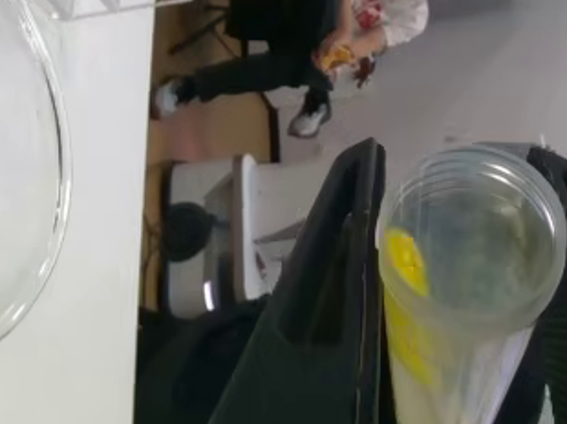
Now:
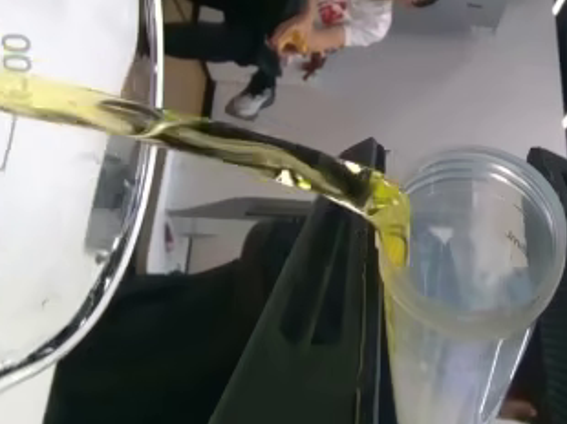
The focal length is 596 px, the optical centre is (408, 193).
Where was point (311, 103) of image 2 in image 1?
[369, 109]
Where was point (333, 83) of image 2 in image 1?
[386, 85]
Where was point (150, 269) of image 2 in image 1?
[249, 296]
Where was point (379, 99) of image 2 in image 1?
[435, 90]
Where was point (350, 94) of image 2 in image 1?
[405, 91]
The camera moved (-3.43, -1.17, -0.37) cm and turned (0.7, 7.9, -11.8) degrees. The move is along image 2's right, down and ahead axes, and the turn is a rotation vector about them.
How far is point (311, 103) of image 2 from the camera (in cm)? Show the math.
In image 1: (369, 109)
Lens distortion: small
With the camera's turn undone = (369, 109) rotated by (-0.7, -7.9, 11.8) degrees = (304, 100)
Disparity in x = 304 − 311 = -7 px, too small to triangulate
Depth ≈ 349.2 cm
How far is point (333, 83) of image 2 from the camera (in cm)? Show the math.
In image 1: (386, 85)
Lens distortion: small
With the camera's turn undone = (386, 85) rotated by (-0.7, -7.9, 11.8) degrees = (326, 80)
Disparity in x = 326 − 333 = -7 px, too small to triangulate
Depth ≈ 354.6 cm
